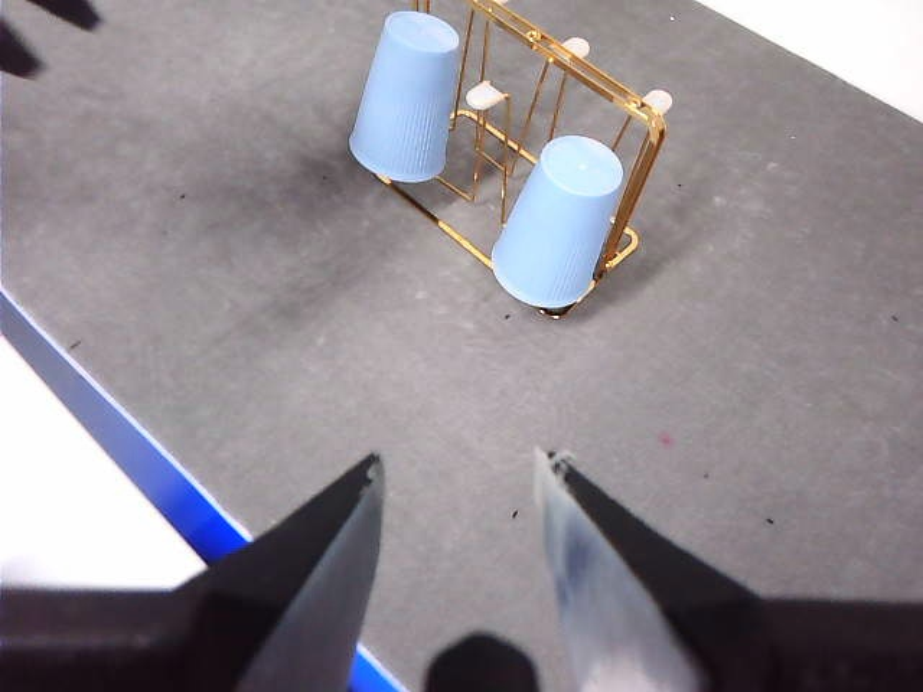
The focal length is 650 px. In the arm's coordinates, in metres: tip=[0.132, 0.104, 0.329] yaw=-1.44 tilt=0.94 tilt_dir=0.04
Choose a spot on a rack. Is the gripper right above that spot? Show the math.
Rack: pixel (651, 143)
Going straight down, the gripper lands at: (400, 662)
Offset right in the image ~ 0.136 m
Offset up in the image ~ 0.291 m
Image right, in the arm's axes = (cos(yaw), sin(yaw)) = (cos(-1.44), sin(-1.44)) = (0.130, -0.991)
Image up, in the arm's axes = (-sin(yaw), cos(yaw)) = (0.991, 0.130)
Move = offset right * image right + offset up * image up = 0.136 * (0.130, -0.991) + 0.291 * (0.991, 0.130) = (0.306, -0.097) m
Goal = tip + move = (0.132, 0.104) + (0.306, -0.097) = (0.438, 0.007) m
Length of the move = sqrt(0.306**2 + (-0.097)**2) = 0.321 m
Lined up (within 0.02 m)? 0.321 >= 0.02, so no
